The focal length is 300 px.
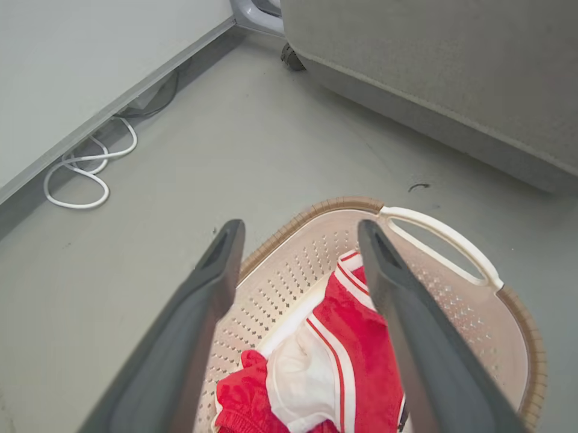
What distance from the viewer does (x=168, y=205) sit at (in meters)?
0.510

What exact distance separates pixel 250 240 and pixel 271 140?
0.675ft

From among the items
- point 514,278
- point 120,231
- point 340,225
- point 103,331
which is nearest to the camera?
point 340,225

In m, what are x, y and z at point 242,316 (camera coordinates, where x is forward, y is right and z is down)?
(0.308, -0.046, 0.102)

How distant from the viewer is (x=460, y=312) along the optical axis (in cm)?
27.6

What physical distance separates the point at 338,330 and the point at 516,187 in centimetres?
35.4

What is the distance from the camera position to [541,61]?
0.243 m

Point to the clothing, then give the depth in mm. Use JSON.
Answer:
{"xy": [347, 342], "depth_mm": 285}

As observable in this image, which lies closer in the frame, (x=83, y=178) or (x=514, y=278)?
(x=514, y=278)

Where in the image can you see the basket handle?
(443, 240)

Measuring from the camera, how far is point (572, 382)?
30.1 centimetres

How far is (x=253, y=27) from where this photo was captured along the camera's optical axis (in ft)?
2.076

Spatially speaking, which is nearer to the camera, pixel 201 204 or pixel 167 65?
pixel 201 204

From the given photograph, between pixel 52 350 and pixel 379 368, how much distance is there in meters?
0.443

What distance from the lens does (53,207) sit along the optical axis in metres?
0.549

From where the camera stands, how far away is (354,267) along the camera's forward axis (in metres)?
0.329

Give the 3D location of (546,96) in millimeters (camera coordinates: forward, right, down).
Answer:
(258, 251, -117)

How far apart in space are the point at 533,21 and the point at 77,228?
66.5cm

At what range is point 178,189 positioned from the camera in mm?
523
